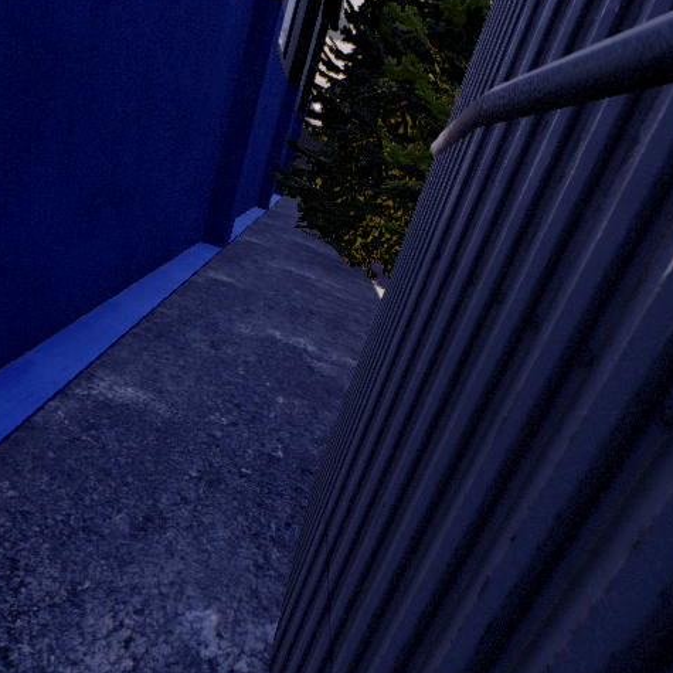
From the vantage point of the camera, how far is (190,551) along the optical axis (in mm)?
2869

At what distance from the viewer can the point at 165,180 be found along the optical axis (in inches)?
266

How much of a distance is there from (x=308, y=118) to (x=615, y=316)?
37.9 metres

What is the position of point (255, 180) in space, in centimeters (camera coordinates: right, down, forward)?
(-305, -591, 1747)

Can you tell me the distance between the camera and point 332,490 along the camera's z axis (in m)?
2.17

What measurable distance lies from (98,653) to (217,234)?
933 cm

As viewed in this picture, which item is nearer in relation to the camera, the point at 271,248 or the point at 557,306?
the point at 557,306

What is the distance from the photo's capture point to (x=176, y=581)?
265cm

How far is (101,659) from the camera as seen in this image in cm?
217

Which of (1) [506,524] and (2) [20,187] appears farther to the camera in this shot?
(2) [20,187]

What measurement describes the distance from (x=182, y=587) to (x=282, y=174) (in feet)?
42.7

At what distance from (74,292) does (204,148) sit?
186 inches

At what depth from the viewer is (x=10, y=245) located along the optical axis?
355 cm

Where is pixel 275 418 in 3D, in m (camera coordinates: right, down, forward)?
(-0.62, 0.84, 4.64)

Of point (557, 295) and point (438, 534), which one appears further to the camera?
point (438, 534)

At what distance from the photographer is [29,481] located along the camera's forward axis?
9.83 ft

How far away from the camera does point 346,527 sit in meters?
1.75

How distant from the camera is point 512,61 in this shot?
4.75 feet

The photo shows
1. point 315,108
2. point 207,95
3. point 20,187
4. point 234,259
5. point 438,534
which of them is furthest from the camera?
point 315,108

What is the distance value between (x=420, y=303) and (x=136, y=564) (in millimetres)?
2322

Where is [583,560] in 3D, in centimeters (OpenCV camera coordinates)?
(35, 31, 62)

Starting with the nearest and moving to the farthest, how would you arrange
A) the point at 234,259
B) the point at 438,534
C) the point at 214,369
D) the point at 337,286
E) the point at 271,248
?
the point at 438,534 → the point at 214,369 → the point at 234,259 → the point at 337,286 → the point at 271,248

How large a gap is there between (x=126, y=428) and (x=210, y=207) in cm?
757
